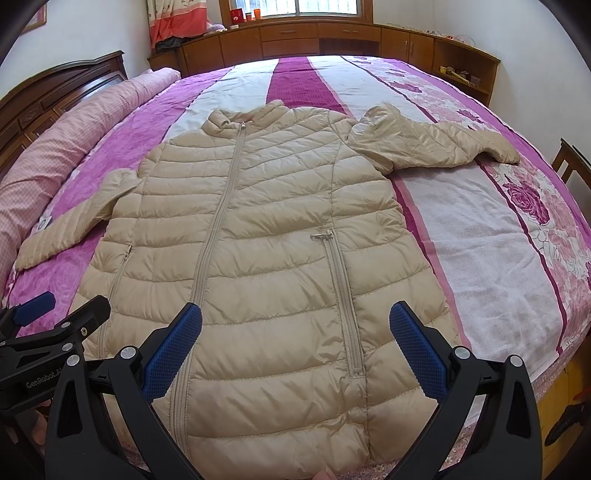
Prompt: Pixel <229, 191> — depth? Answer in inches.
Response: Approximately 11.5 inches.

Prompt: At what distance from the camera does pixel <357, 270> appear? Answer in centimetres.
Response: That's 19.8 centimetres.

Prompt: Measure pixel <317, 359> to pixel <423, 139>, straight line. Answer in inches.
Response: Around 14.8 inches.

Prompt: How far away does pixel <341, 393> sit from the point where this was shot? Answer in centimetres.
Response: 14.0 centimetres from the camera.

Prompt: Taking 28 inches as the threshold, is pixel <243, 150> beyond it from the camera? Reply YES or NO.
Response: NO

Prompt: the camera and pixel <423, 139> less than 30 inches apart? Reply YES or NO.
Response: YES

